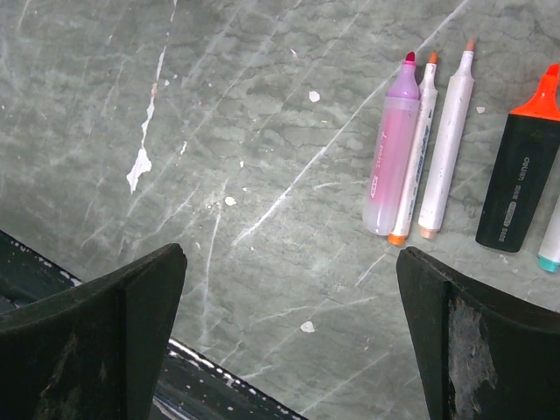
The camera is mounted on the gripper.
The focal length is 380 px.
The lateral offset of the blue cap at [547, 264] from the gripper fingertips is 5 inches right.
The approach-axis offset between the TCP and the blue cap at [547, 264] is 1 inch.
